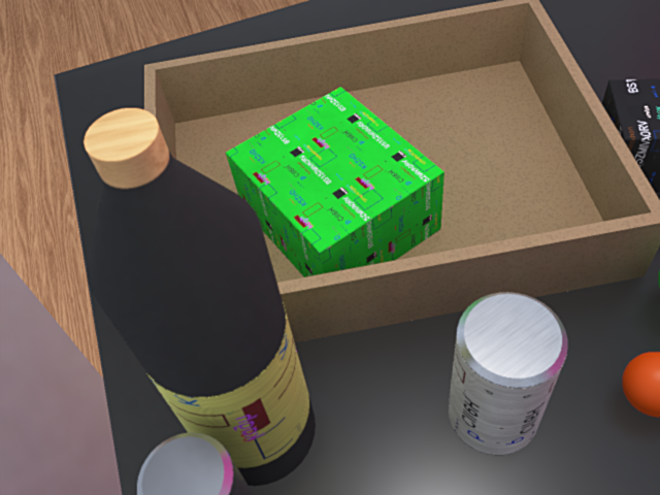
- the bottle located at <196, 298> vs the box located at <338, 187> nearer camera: The bottle.
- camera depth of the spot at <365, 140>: 58.1 centimetres.
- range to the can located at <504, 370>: 40.0 centimetres.
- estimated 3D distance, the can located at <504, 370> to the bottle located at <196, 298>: 19.4 centimetres.
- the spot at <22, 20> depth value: 251.4 centimetres.
